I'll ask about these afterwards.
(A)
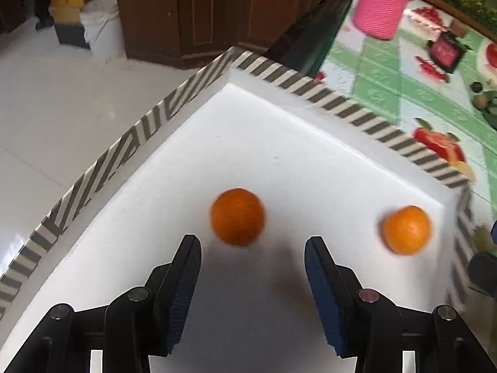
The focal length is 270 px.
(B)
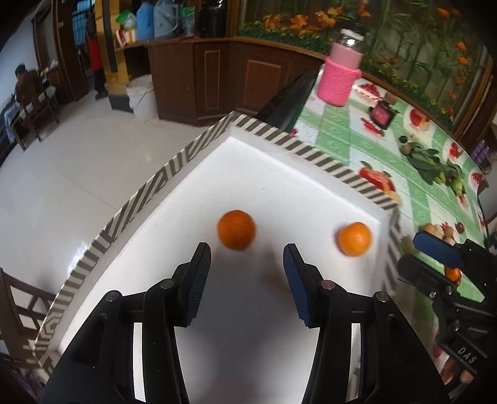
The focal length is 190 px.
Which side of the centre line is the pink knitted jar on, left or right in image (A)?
right

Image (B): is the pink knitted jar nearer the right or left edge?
right

